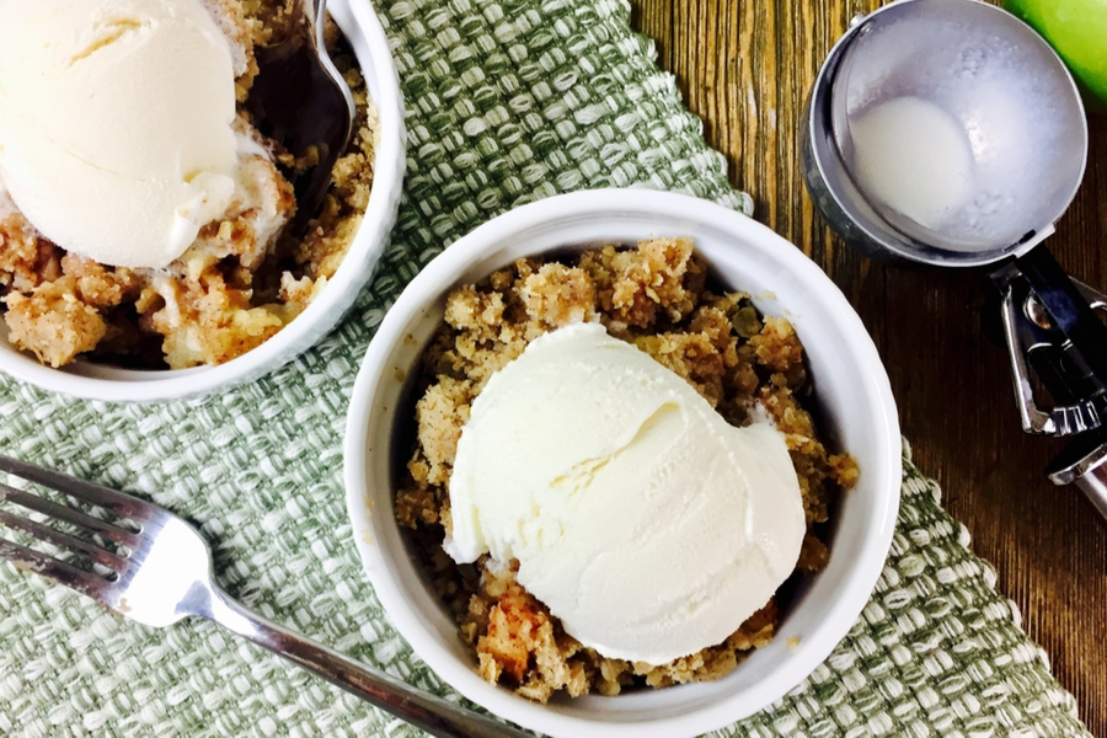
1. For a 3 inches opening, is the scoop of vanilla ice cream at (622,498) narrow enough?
Yes
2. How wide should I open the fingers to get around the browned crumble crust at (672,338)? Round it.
3 inches
